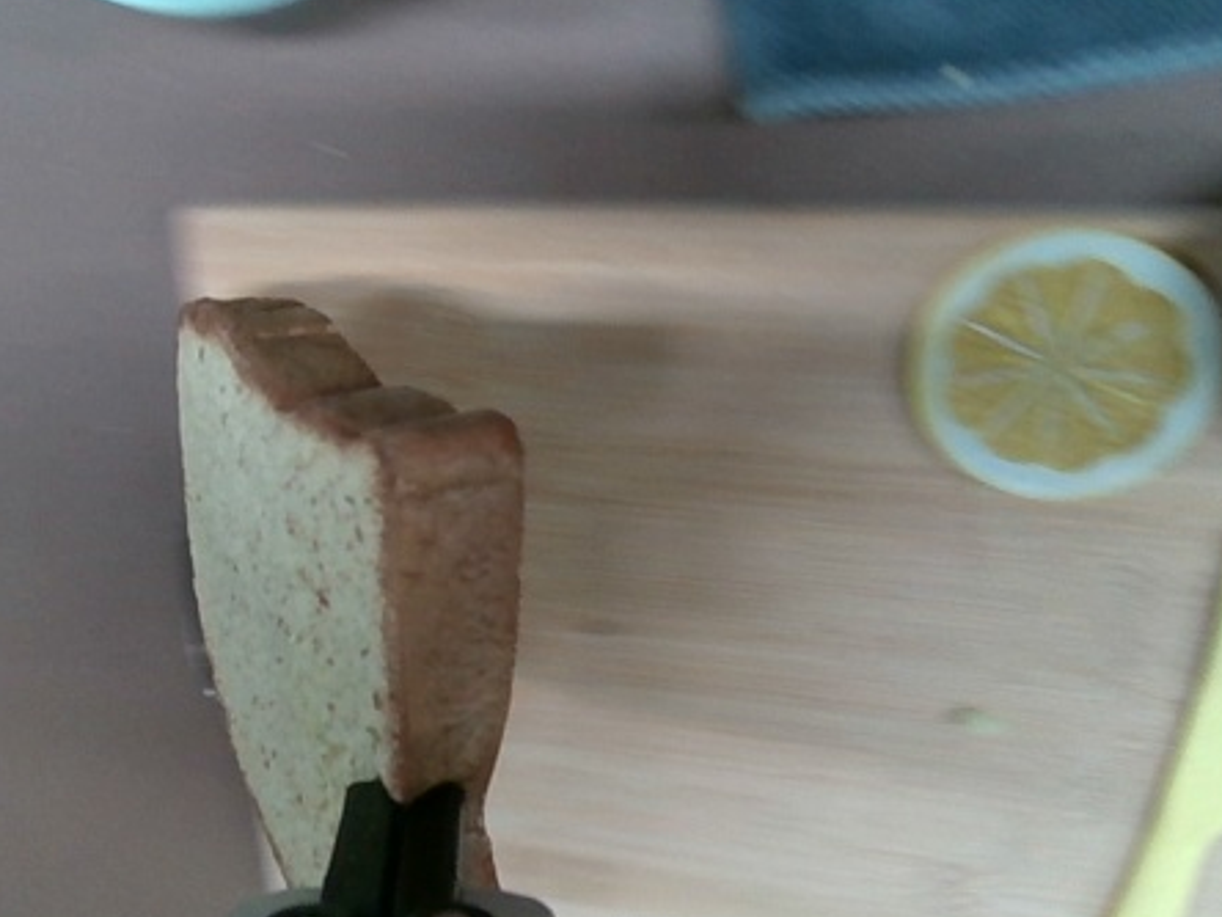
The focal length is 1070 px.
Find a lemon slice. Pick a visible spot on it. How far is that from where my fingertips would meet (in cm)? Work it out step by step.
Where the fingertips would meet: pixel (406, 838), depth ≈ 16.4 cm
Lemon slice: pixel (1072, 351), depth ≈ 21.9 cm
Forward = object depth − fingertip depth = 21.9 − 16.4 = 5.5 cm
Right of the fingertips ≈ 13.4 cm
Down from the fingertips ≈ -8.0 cm
Distance = √(forward² + right² + down²) = √(5.5² + 13.4² + (-8.0)²) = 16.5 cm
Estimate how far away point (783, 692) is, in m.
0.273
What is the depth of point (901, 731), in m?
0.267
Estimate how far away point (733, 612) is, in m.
0.268
